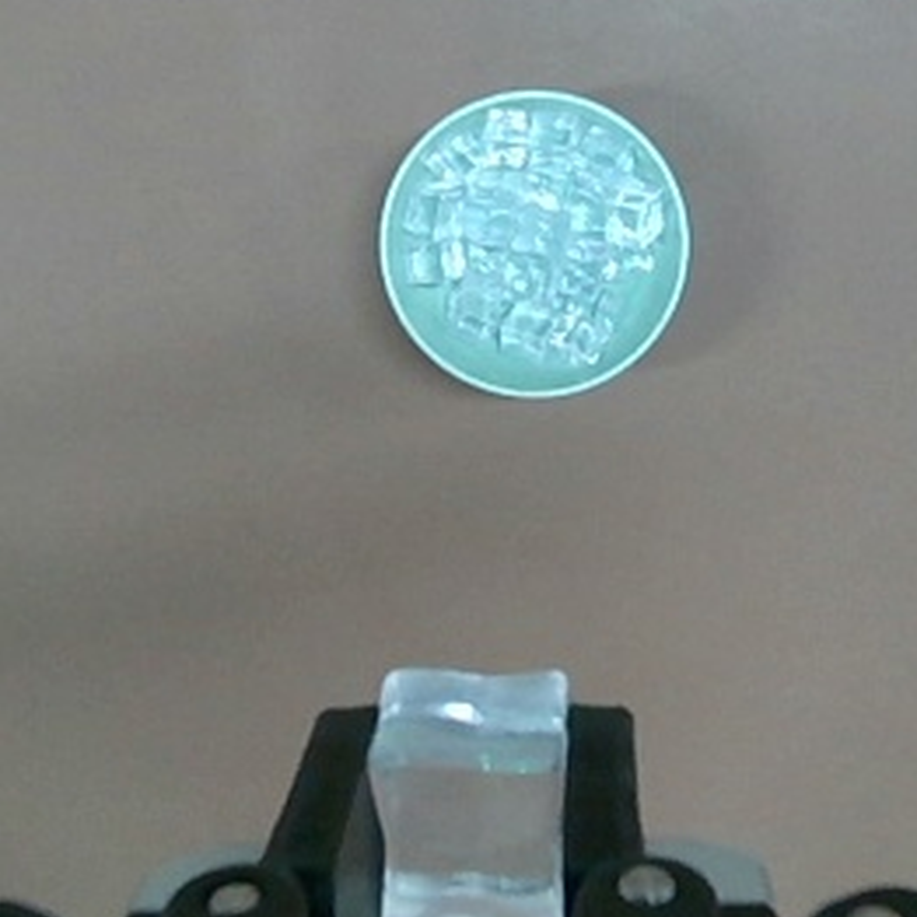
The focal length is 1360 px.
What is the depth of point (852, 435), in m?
0.65
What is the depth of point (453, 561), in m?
0.66
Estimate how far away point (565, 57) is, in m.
0.62
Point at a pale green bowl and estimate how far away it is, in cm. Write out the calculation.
Pixel: (488, 369)
Endpoints: (379, 245), (687, 245)
Span in the image = 687 − 379 = 308 px
Real span ≈ 13.4 cm
Distance from the camera = focal length × real span ÷ span in the image = 1360 × 13.4 ÷ 308 = 59.2 cm
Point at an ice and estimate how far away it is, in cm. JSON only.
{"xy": [470, 747], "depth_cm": 14.7}
